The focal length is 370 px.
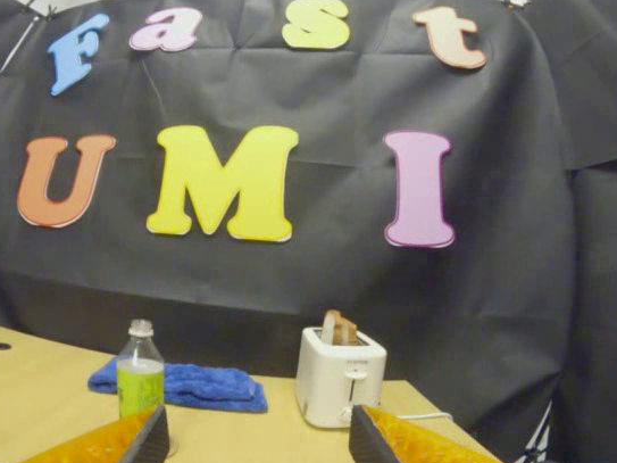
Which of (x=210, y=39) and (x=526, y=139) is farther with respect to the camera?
(x=210, y=39)

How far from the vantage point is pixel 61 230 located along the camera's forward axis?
0.81m

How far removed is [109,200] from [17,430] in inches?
26.21

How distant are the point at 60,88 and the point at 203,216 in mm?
796

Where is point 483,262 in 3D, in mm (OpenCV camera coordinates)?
(401, 73, 758)

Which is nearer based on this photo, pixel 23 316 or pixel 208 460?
pixel 208 460

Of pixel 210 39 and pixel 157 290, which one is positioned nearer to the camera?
pixel 157 290

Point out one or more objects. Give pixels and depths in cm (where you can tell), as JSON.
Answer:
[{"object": "toaster", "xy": [339, 377], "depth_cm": 51.4}, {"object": "water bottle", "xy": [140, 379]}]

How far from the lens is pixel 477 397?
69.7cm

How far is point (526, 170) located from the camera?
78.2 cm

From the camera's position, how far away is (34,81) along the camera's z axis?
936 mm

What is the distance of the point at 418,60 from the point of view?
900mm

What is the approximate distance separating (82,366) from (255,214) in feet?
1.84

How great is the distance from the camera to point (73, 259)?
78.6 cm

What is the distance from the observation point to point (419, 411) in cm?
59.3

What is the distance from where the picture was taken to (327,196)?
2.658 ft

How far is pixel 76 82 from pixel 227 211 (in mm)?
781

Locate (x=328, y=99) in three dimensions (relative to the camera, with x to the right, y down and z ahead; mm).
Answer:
(60, -386, 883)
